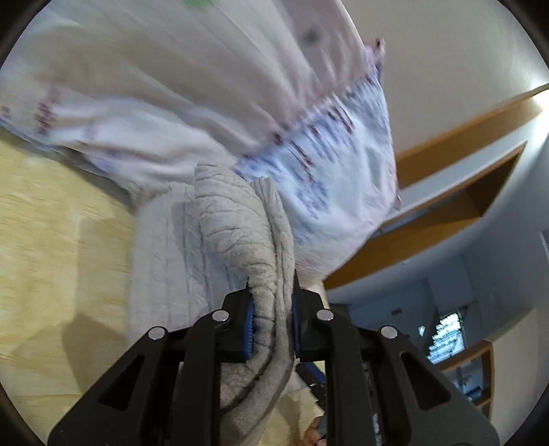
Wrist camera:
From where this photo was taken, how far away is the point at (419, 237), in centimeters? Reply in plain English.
Seen from the camera, the point at (419, 237) lies at a depth of 145.9 cm.
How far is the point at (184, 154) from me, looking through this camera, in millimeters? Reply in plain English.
The point at (184, 154) is at a depth of 192 mm.
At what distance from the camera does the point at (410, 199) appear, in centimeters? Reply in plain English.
From the viewpoint of this photo, the point at (410, 199) is 67.1 cm away.
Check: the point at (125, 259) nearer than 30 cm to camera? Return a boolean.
True
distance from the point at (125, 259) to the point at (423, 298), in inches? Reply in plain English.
The distance separating the point at (125, 259) and the point at (423, 298) is roughly 206.0 in.
